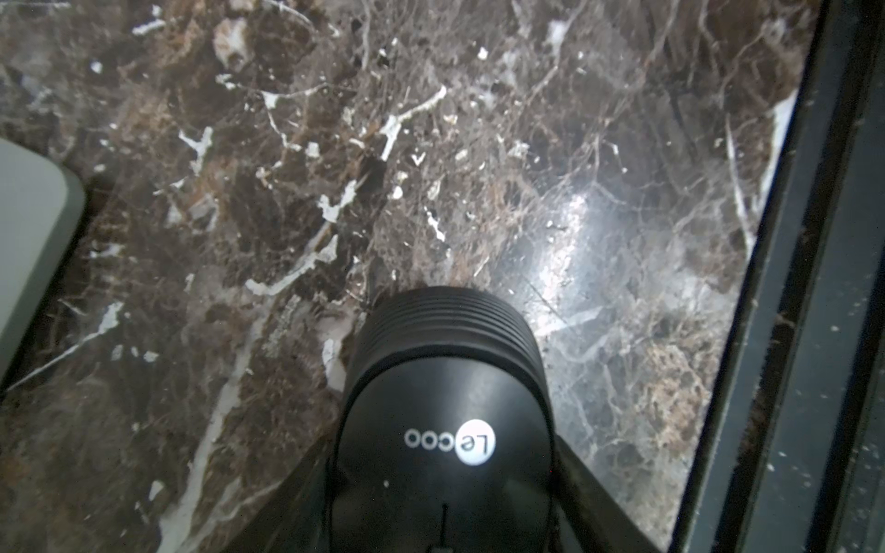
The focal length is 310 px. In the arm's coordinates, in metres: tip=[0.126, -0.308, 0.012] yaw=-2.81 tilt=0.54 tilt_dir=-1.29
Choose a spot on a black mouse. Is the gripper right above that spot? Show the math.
Black mouse: pixel (443, 373)
Spot straight below the gripper: (439, 451)
Offset right in the picture ≈ 0.000 m
Offset up in the picture ≈ 0.028 m
Picture right, in the arm's axes = (cos(yaw), sin(yaw)) = (cos(-2.81), sin(-2.81)) = (-0.946, -0.326)
Picture up, in the arm's axes = (-sin(yaw), cos(yaw)) = (0.326, -0.946)
Move = offset right × picture right + offset up × picture up = 0.000 × (-0.946, -0.326) + 0.028 × (0.326, -0.946) = (0.009, -0.026) m
New position = tip + move = (0.126, -0.308) + (0.009, -0.026) = (0.135, -0.334) m
Distance to move = √(0.009² + (-0.026)²) = 0.028 m
Lined up (within 0.02 m)? 0.028 ≥ 0.02, so no
